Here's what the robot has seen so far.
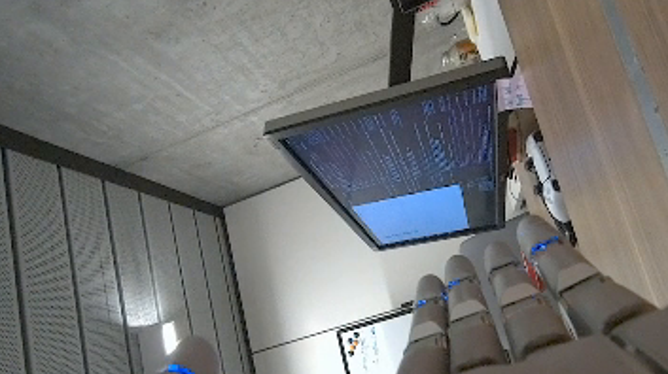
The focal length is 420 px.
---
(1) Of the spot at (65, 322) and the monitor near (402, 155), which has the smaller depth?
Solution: the monitor near (402, 155)
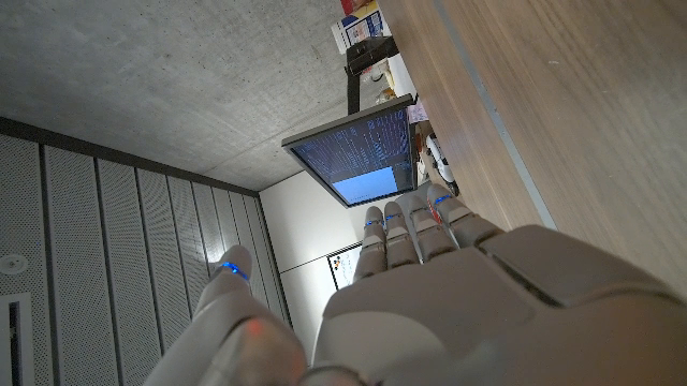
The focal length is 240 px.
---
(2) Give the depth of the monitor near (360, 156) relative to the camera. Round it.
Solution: 0.8 metres
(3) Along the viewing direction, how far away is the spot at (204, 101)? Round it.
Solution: 1.3 metres
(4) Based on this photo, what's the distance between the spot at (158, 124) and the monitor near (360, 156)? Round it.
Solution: 1.3 metres
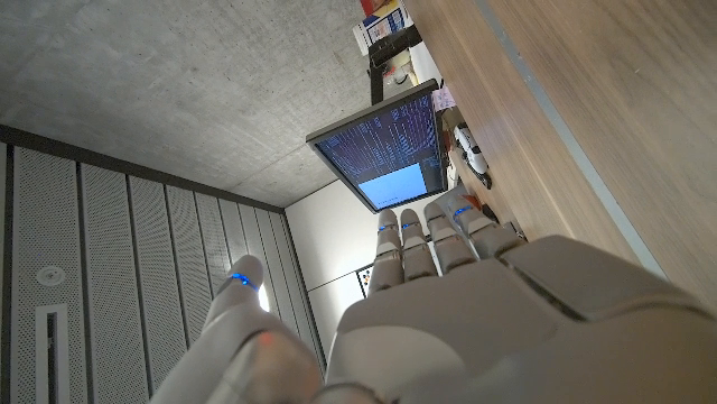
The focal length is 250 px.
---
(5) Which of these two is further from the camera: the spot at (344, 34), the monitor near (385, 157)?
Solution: the spot at (344, 34)
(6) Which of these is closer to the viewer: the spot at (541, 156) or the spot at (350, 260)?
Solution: the spot at (541, 156)
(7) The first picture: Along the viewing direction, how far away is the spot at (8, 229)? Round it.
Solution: 1.5 metres
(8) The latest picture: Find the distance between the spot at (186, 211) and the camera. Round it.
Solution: 1.6 metres
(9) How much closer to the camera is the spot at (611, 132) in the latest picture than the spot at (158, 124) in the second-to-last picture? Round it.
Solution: 1.1 metres
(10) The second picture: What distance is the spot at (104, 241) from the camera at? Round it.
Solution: 1.2 metres
